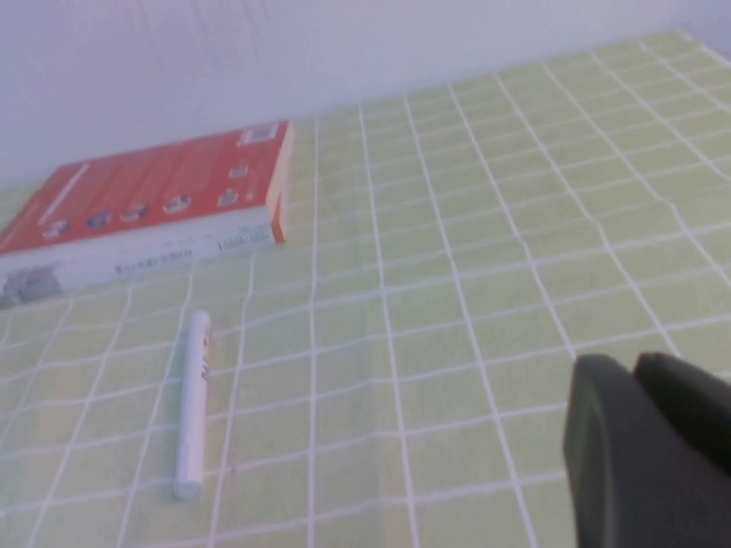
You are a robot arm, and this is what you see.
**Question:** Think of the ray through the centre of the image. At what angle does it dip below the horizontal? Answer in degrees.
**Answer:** 33

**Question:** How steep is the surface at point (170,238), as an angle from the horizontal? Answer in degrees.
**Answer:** 80

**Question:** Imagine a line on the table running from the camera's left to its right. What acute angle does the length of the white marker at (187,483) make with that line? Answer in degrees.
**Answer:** 81

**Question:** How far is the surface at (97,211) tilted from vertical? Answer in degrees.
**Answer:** 89

